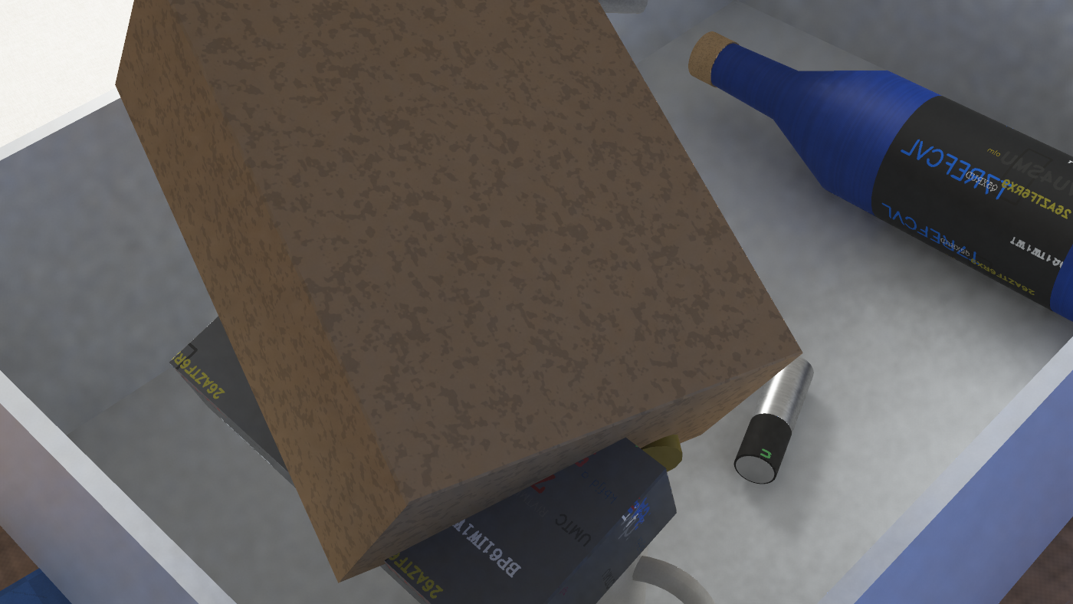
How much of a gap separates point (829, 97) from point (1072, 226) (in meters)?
0.153

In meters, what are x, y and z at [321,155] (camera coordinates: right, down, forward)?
(-0.070, -0.048, 0.447)

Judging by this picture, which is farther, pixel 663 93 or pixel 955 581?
pixel 663 93

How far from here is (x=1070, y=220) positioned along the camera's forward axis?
0.686m

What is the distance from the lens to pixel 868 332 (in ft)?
2.392

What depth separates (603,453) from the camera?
471 mm

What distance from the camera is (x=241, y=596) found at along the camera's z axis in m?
0.623

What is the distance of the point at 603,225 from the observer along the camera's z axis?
48.0cm

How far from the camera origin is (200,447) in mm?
686

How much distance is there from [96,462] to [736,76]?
425 mm

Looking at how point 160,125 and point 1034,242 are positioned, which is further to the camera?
point 1034,242

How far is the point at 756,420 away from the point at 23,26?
197.4 centimetres

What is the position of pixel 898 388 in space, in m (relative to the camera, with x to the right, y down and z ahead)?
(0.185, 0.045, 0.700)

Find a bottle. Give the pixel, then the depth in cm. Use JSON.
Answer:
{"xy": [918, 164], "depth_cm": 73.0}

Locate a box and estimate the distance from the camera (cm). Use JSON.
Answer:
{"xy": [442, 246], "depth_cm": 44.9}

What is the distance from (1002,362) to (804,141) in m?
0.167

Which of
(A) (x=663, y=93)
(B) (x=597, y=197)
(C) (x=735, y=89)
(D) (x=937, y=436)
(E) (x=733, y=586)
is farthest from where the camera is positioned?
(A) (x=663, y=93)

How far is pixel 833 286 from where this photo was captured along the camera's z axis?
755 millimetres

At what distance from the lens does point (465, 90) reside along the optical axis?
48.4 cm
